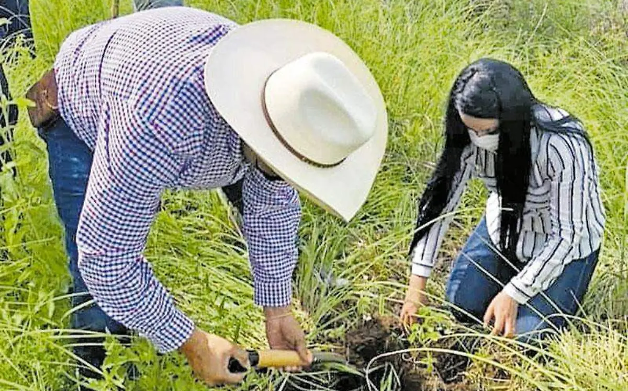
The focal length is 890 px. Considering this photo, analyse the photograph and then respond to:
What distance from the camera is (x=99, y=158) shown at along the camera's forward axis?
5.02 ft

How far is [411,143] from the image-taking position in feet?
9.98

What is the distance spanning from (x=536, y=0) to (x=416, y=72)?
1.37m

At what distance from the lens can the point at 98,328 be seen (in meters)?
1.97

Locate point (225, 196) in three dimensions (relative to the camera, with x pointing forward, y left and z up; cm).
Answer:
(214, 21, 0)

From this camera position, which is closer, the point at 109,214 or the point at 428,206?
the point at 109,214

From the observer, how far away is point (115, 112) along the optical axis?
4.96 feet

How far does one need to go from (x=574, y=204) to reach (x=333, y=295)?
0.70 m

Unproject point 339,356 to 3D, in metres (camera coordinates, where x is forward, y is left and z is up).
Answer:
(2.27, -0.07, -0.41)

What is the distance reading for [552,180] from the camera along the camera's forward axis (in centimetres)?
219

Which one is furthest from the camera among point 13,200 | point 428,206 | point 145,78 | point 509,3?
point 509,3

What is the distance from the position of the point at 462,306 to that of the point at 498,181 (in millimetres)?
423

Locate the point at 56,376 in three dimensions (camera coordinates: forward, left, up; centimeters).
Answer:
(196, 57, -40)

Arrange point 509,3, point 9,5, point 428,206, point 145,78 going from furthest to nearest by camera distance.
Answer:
1. point 509,3
2. point 9,5
3. point 428,206
4. point 145,78

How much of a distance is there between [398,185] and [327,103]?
1.41 meters

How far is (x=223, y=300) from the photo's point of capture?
202cm

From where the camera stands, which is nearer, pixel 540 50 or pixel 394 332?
pixel 394 332

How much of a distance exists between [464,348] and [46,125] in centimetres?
119

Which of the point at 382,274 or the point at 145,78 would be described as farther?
the point at 382,274

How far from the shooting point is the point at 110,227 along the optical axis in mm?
1515

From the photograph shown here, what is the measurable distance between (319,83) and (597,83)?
2.06 m

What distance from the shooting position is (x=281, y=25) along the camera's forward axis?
1.67m

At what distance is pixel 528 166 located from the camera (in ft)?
7.22
